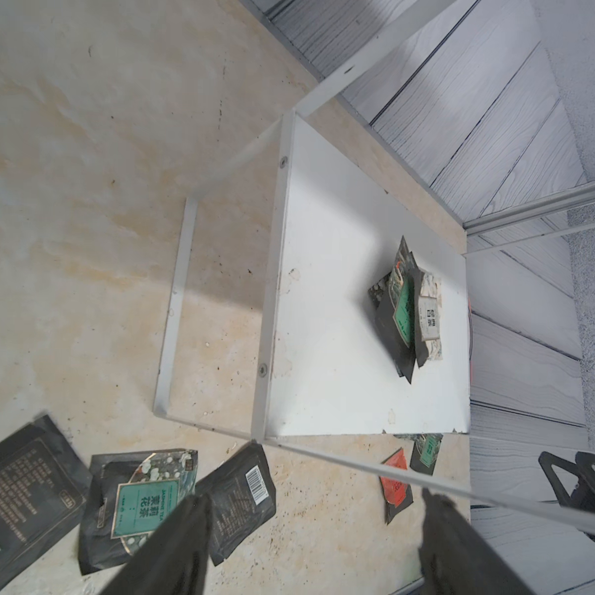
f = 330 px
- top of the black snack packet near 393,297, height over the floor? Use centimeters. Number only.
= 17.8
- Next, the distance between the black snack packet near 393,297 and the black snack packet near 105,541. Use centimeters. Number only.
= 28.7
